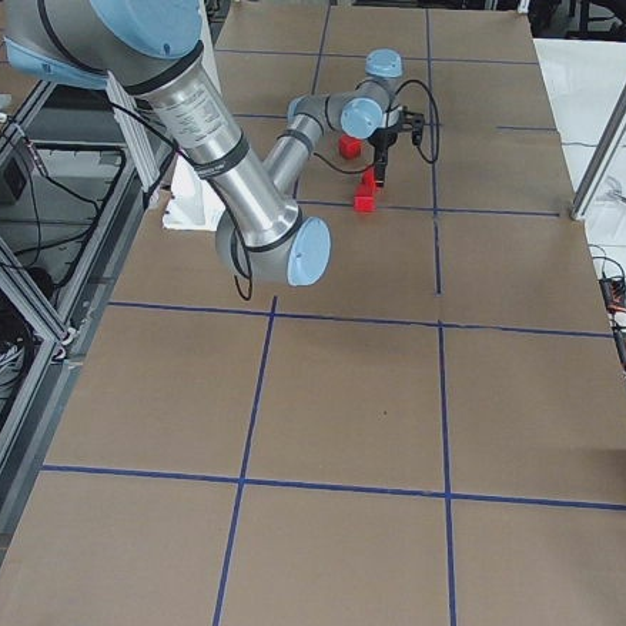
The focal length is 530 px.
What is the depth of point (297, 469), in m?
1.032
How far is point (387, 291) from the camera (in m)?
1.296
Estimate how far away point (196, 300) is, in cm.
127.7
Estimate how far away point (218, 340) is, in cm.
121.4
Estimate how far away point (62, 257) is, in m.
2.337
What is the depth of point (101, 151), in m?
2.812
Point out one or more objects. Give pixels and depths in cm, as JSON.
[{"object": "black power strip orange", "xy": [613, 290], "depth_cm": 138.5}]
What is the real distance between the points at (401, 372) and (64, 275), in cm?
176.9
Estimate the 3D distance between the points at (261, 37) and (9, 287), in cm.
130.4
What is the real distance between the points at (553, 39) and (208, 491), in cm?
225.5
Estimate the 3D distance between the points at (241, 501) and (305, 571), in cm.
17.7
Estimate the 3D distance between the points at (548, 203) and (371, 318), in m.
0.653
